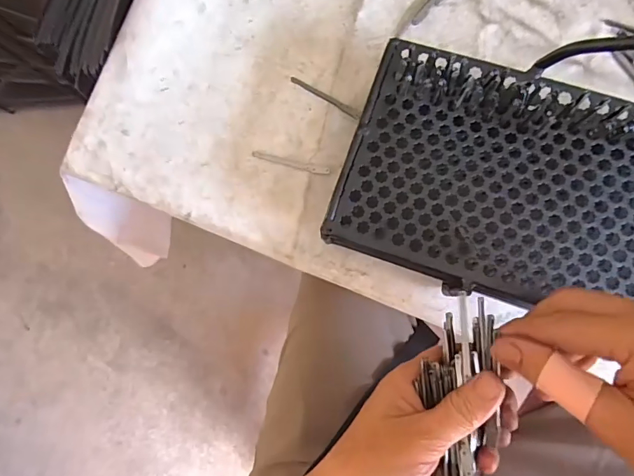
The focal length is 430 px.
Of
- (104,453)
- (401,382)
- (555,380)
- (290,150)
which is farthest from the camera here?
(104,453)

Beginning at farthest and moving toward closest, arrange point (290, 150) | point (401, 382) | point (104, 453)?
point (104, 453) > point (290, 150) > point (401, 382)

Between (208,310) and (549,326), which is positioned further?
(208,310)

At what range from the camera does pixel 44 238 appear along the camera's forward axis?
1.125 m

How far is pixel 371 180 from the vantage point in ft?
0.914

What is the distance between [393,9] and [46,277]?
0.967 meters

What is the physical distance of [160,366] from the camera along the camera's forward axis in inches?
37.64

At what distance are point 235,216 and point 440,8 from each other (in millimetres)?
243

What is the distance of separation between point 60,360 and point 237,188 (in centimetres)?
86.3

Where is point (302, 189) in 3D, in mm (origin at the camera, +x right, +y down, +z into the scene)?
(-12, -39, 347)

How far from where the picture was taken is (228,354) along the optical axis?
97.1cm

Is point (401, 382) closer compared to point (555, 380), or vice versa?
point (555, 380)

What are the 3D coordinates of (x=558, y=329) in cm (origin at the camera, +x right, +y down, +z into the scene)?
(11.8, 4.5, 21.0)

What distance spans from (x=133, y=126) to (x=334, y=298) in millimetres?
241

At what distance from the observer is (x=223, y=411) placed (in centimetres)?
93.5

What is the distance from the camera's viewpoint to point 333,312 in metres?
0.421

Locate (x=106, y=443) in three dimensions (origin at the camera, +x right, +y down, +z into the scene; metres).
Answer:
(-0.447, 0.438, 0.915)

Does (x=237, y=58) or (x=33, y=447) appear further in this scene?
(x=33, y=447)

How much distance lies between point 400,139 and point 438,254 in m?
0.079

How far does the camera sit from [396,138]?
0.282m

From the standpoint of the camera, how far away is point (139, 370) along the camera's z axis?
95.2cm

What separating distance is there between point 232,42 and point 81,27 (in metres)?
0.137

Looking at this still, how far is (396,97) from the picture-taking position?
287mm
